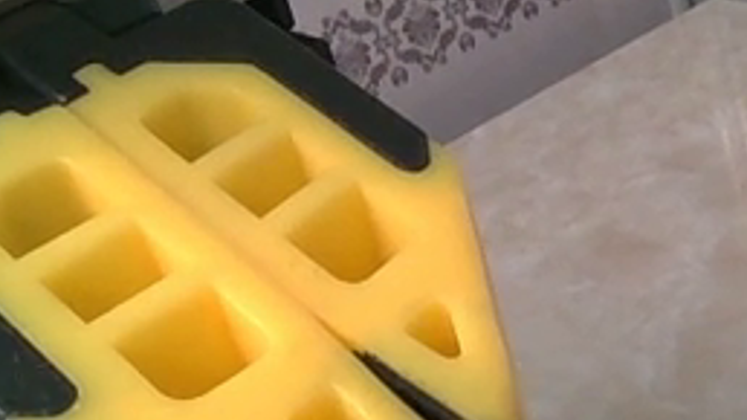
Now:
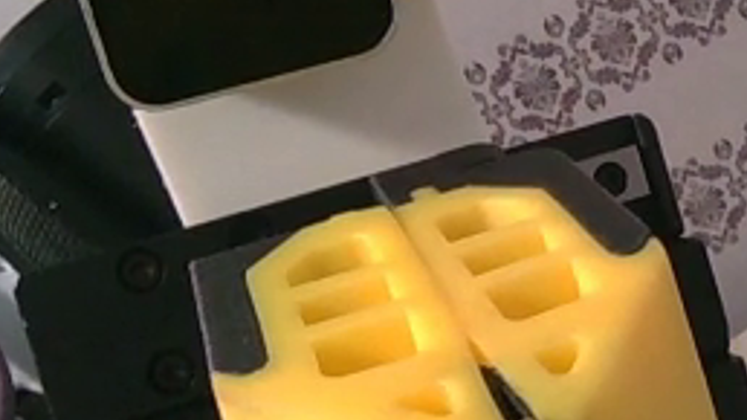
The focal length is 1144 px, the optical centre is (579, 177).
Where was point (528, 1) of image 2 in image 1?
out of view
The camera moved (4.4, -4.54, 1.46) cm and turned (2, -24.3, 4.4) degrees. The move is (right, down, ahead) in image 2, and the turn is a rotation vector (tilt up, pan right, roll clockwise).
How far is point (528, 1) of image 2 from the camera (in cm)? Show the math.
In image 1: out of view, so can't triangulate
Depth ≈ 73.3 cm
